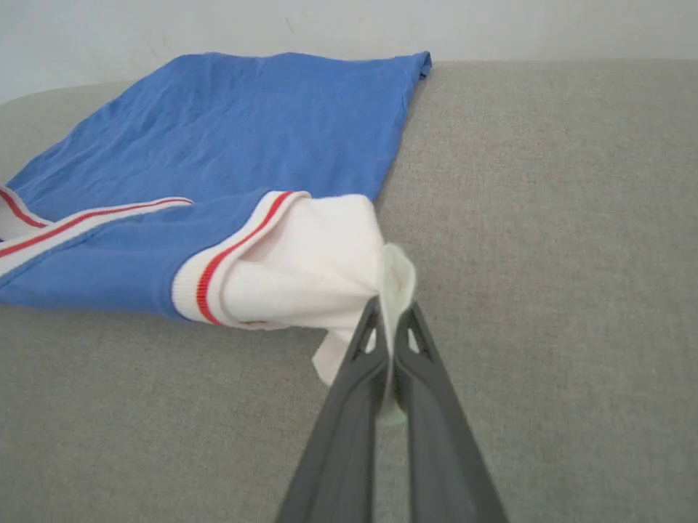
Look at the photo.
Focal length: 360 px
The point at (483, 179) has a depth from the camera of 22.6 centimeters.
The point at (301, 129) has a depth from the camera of 30.5 centimeters.
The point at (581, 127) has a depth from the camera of 23.8 centimeters.
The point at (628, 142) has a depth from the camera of 22.3 centimeters.
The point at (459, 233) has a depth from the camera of 20.6 centimeters.
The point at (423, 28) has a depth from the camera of 47.4 centimeters.
